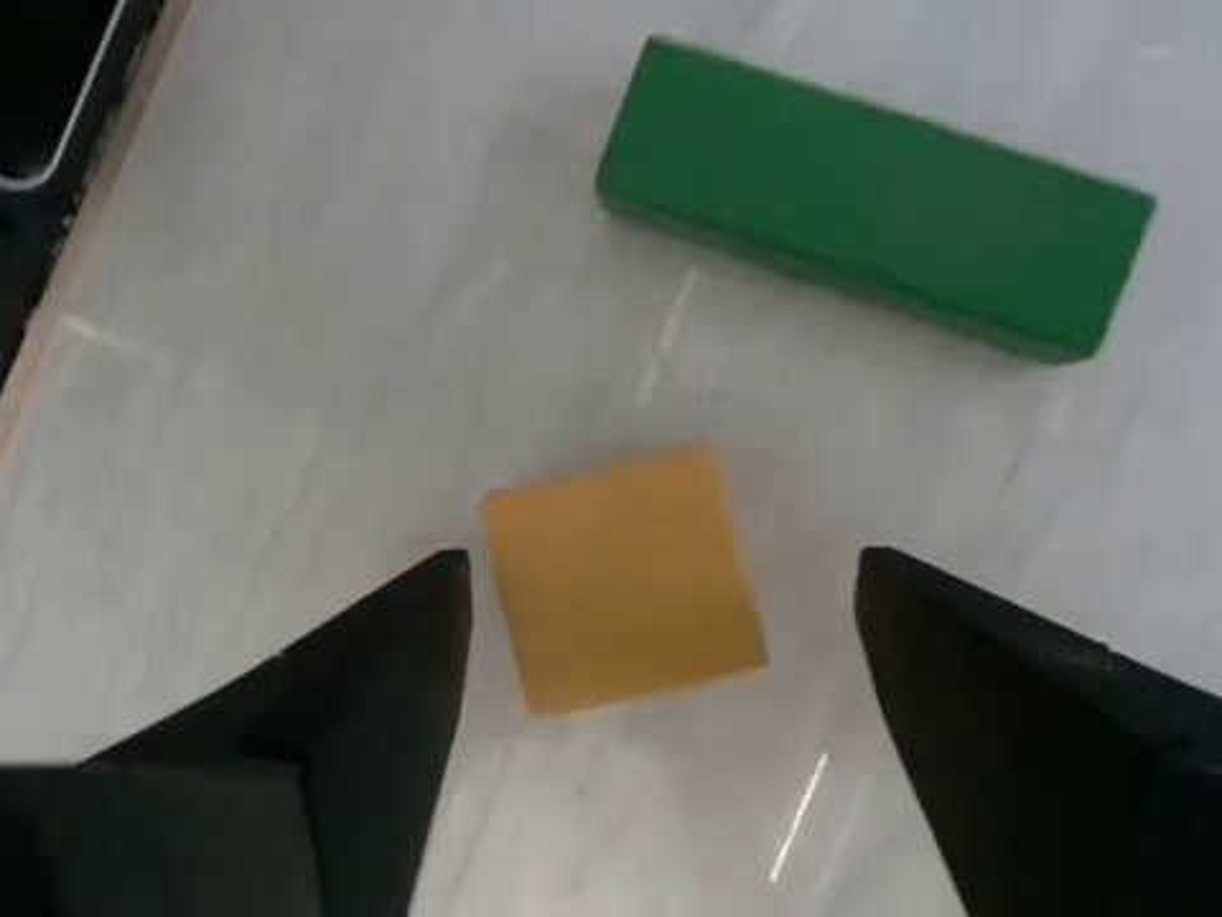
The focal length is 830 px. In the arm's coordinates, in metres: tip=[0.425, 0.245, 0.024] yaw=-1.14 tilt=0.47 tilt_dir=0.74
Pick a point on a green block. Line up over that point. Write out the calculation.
Green block: at (902, 212)
Where the gripper would land: (684, 591)
Offset right in the image ≈ 0.030 m
Offset up in the image ≈ 0.050 m
Image right, in the arm's axes = (cos(yaw), sin(yaw)) = (cos(-1.14), sin(-1.14)) = (0.418, -0.909)
Image up, in the arm's axes = (-sin(yaw), cos(yaw)) = (0.909, 0.418)
Move = offset right × image right + offset up × image up = 0.030 × (0.418, -0.909) + 0.050 × (0.909, 0.418) = (0.058, -0.006) m
New position = tip + move = (0.425, 0.245) + (0.058, -0.006) = (0.483, 0.239) m
Length of the move = √(0.058² + (-0.006)²) = 0.058 m
Lined up already (within 0.02 m)? 0.058 ≥ 0.02, so no
